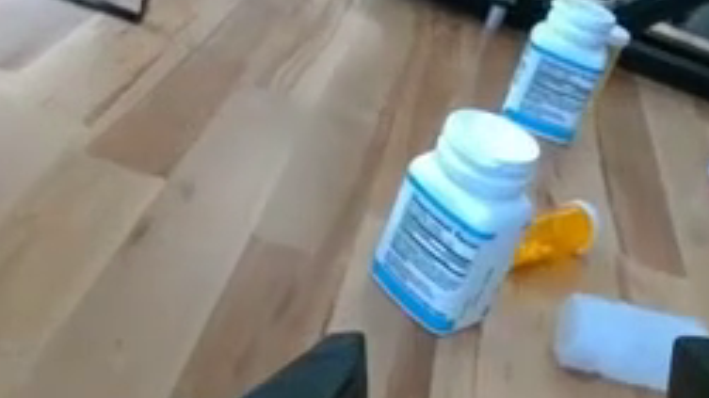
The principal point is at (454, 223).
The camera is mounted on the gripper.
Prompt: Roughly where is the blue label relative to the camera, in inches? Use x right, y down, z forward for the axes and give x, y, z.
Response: 0.0, 0.1, 14.1

